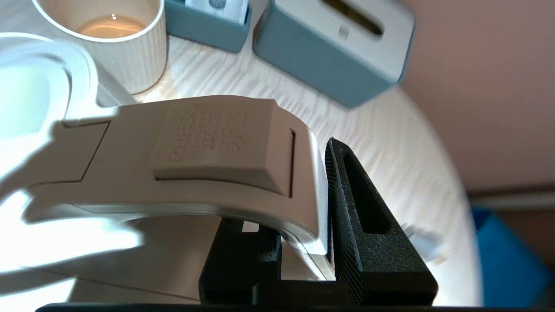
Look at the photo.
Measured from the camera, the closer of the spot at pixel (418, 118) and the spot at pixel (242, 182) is the spot at pixel (242, 182).
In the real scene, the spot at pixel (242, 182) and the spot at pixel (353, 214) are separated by 3.5 cm, point to point.
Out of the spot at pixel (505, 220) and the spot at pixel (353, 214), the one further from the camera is the spot at pixel (505, 220).
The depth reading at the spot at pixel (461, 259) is 39.4 cm.
